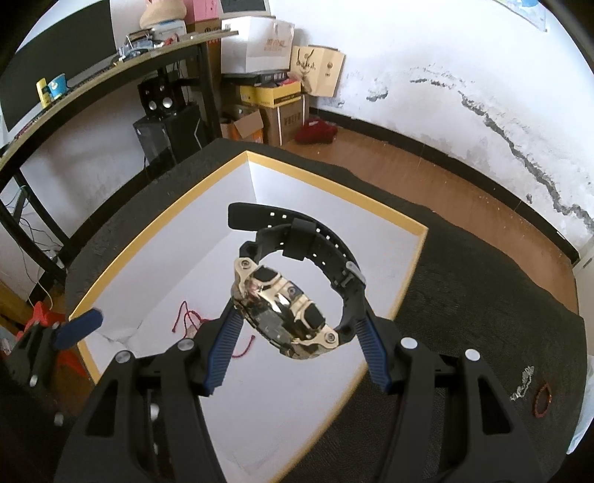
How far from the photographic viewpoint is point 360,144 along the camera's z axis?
1.358 metres

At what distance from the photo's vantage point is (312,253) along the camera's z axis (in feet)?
0.429

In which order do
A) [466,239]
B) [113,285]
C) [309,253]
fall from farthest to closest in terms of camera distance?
[466,239], [113,285], [309,253]

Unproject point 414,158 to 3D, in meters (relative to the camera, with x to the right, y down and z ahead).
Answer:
(0.767, -0.561, 1.291)

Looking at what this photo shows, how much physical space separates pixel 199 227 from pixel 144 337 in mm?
173

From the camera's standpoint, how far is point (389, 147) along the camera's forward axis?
135.7cm

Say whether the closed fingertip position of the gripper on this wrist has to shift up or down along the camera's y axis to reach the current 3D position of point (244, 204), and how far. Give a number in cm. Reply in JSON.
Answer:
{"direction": "up", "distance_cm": 5.8}

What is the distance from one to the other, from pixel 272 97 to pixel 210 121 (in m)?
0.394

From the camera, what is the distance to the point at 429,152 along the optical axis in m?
1.229

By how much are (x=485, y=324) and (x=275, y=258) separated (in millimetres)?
335

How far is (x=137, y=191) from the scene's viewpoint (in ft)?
3.650

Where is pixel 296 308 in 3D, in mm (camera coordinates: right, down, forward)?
(-1, 25, 85)

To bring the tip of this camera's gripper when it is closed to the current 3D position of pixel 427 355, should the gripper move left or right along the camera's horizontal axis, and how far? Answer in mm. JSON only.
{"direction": "right", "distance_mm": 43}

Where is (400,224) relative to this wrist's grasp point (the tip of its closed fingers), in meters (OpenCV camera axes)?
(0.103, -0.056, 0.088)

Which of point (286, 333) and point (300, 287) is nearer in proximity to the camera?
point (286, 333)

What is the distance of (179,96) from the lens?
767 mm

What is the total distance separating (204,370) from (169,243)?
0.226 m

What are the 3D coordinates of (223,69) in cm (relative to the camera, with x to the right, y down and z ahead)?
(-42.0, -96.8, 94.5)

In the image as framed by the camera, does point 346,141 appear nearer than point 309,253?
No

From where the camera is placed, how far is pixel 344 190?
9.36 inches

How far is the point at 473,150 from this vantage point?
101.8 centimetres

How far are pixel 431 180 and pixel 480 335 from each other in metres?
1.181

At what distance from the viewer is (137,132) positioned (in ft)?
2.852

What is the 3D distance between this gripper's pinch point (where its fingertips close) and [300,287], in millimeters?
158

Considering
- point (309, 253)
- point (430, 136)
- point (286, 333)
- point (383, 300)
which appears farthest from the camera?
point (430, 136)

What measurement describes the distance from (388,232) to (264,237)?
16.7 cm

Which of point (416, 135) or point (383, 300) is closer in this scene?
point (383, 300)
